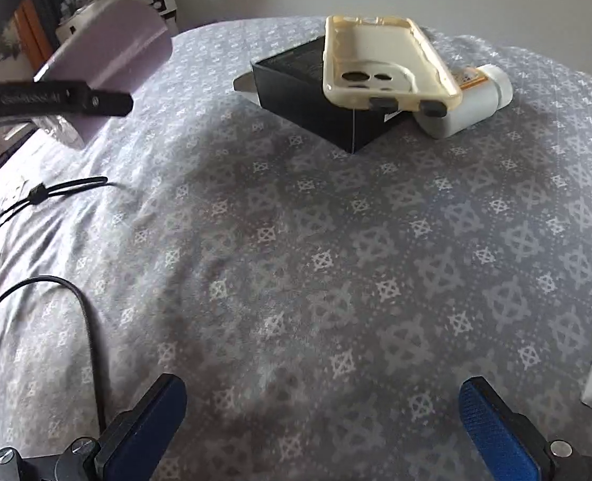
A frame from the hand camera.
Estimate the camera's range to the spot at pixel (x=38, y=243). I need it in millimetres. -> 240 mm
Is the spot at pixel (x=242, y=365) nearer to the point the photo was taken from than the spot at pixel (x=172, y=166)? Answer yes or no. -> Yes
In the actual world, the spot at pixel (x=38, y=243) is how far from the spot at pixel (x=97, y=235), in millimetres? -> 86 mm
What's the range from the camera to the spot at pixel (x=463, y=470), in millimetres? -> 94 mm
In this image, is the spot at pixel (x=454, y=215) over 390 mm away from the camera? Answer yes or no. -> No
